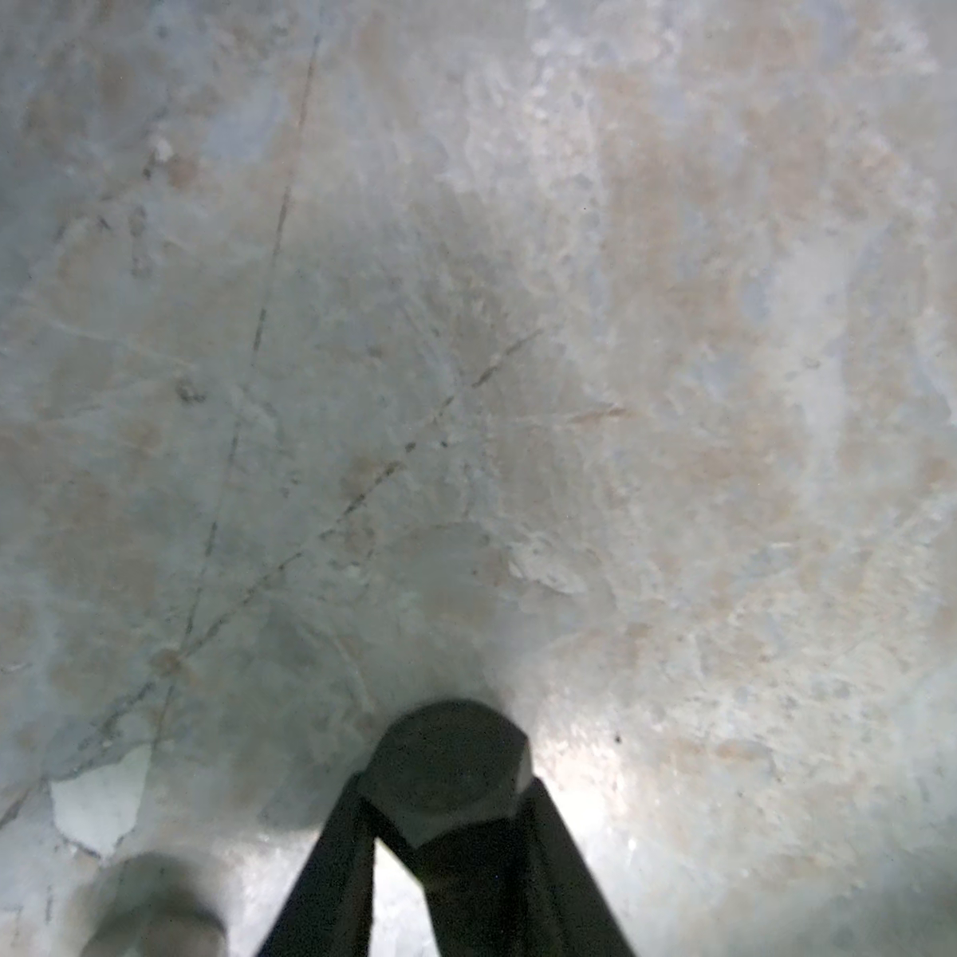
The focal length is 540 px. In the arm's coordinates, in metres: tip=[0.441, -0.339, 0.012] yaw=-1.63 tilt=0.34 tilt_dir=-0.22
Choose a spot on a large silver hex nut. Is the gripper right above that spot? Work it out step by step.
Large silver hex nut: at (450, 769)
Where the gripper would land: (432, 801)
Error right in the image ≈ 0.002 m
Error up in the image ≈ 0.011 m
Image right, in the arm's axes = (cos(yaw), sin(yaw)) = (cos(-1.63), sin(-1.63)) = (-0.059, -0.998)
Image up, in the arm's axes = (-sin(yaw), cos(yaw)) = (0.998, -0.059)
Move = error right × image right + error up × image up = 0.002 × (-0.059, -0.998) + 0.011 × (0.998, -0.059) = (0.011, -0.003) m
New position = tip + move = (0.441, -0.339) + (0.011, -0.003) = (0.452, -0.342) m
Length of the move = √(0.011² + (-0.003)²) = 0.011 m
Lined up (within 0.02 m)? 0.011 < 0.02, so yes
